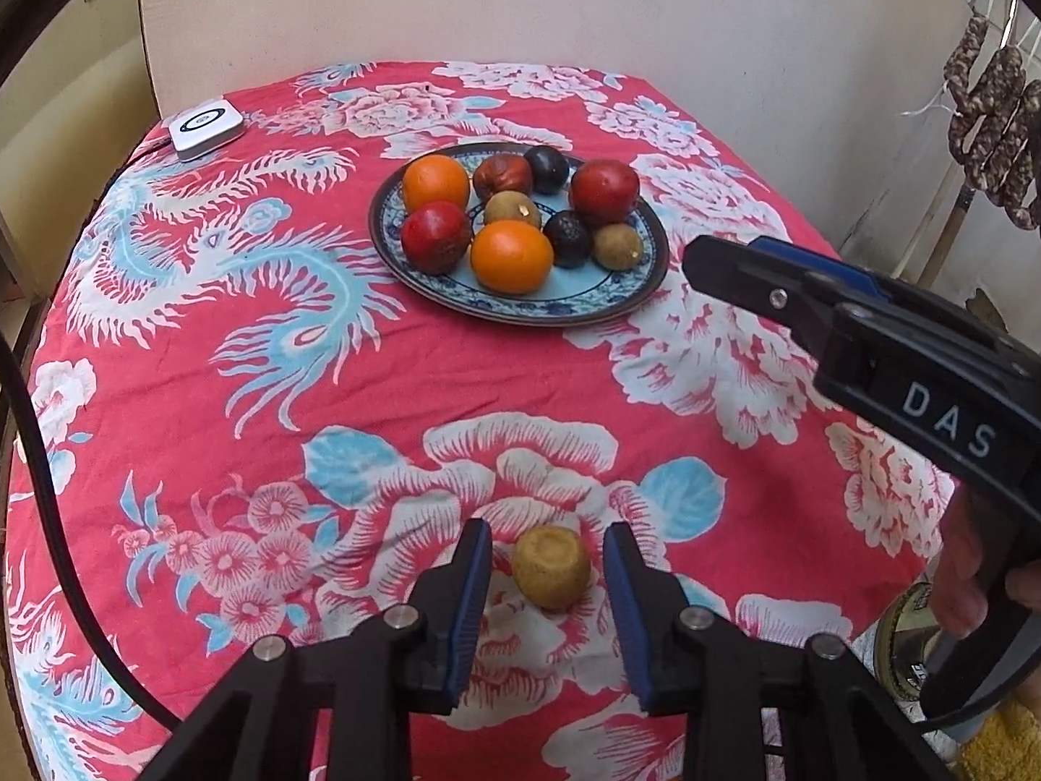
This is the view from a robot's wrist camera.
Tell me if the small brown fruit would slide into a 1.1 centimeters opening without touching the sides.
no

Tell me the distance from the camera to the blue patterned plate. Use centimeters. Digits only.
18.9

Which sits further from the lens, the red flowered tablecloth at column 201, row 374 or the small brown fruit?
red flowered tablecloth

